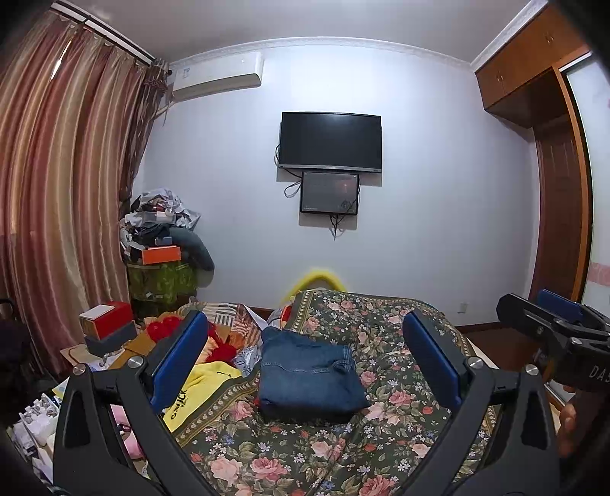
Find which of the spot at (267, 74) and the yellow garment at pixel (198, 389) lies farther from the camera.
spot at (267, 74)
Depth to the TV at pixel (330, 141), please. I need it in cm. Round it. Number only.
150
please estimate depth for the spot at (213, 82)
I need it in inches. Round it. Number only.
57
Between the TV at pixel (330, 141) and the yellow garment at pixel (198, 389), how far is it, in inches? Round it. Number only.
61
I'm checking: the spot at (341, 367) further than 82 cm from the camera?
No.
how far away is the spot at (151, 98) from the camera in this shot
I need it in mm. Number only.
1436
